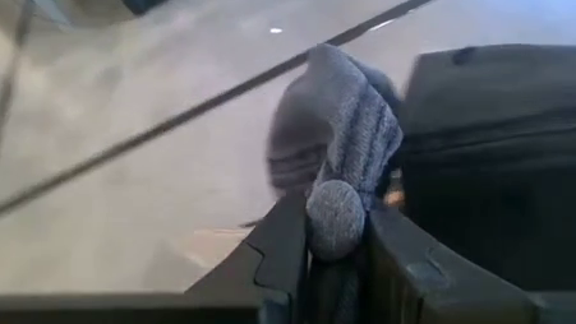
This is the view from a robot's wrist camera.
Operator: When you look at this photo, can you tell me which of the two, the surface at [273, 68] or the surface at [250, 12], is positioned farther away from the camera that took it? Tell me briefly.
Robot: the surface at [250, 12]
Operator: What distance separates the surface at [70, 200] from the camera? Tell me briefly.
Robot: I'd say 5.9ft.
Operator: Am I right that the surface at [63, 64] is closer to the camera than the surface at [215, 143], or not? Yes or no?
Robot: No.
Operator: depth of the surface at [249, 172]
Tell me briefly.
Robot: Around 5.0ft.
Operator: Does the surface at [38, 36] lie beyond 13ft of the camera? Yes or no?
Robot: No.
